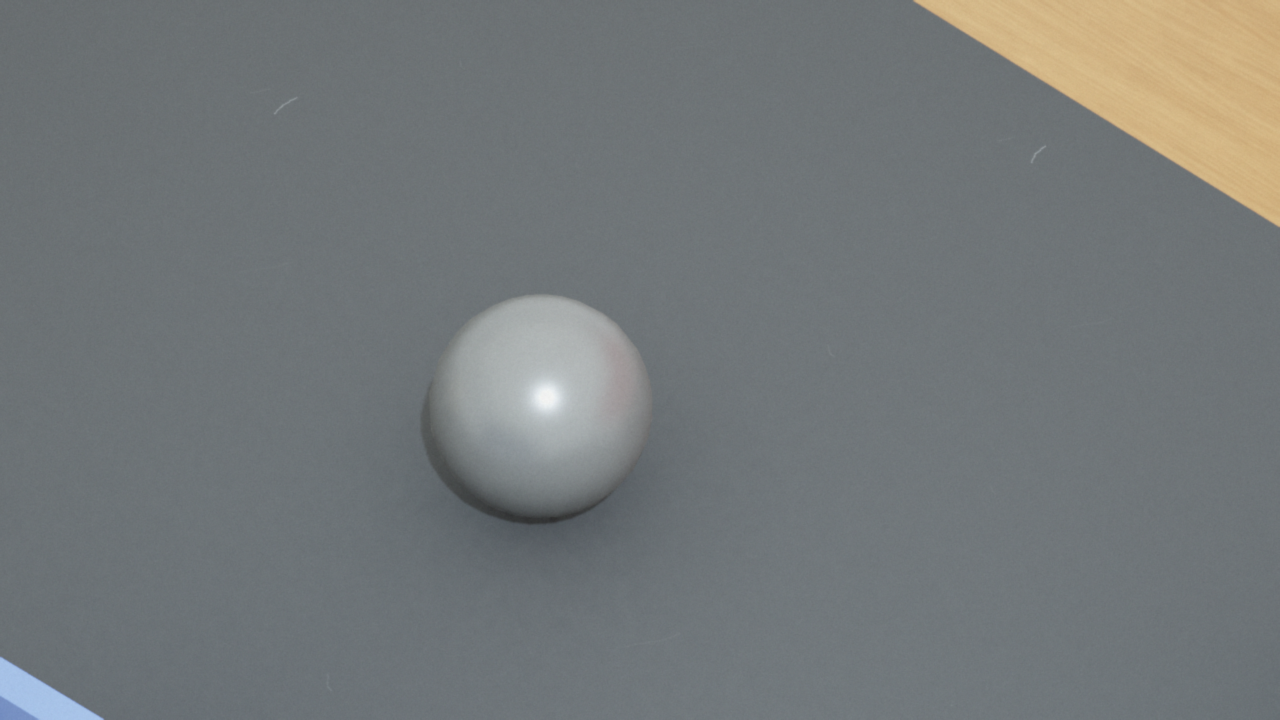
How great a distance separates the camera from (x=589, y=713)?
1.387 ft

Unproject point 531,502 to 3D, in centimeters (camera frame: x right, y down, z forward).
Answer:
(-2.7, 3.5, 43.5)

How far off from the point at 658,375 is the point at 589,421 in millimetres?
75

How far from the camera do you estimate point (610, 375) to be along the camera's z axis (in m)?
0.431

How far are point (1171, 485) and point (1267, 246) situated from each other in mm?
108

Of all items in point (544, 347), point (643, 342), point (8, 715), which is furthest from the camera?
point (643, 342)

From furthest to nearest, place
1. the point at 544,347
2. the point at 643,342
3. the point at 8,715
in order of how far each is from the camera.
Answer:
the point at 643,342, the point at 544,347, the point at 8,715

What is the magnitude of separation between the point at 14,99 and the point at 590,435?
26.1 cm

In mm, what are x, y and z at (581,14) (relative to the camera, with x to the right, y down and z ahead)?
(-20, -120, 616)

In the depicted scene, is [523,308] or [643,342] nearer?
[523,308]

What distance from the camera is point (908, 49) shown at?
1.996 ft

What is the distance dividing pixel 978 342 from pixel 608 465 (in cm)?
13.5

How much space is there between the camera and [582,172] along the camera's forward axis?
55.8 cm

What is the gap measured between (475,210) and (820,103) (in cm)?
12.4

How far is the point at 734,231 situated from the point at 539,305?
0.390ft

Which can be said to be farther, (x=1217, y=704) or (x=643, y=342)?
(x=643, y=342)

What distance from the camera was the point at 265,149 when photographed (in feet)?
1.841

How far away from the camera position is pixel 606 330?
43.9 cm

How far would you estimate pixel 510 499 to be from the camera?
436 mm

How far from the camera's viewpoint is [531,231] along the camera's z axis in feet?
1.767

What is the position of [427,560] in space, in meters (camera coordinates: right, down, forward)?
(-0.054, 0.051, 0.452)

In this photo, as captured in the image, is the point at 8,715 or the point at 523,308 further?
the point at 523,308

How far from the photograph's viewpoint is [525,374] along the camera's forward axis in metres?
0.425
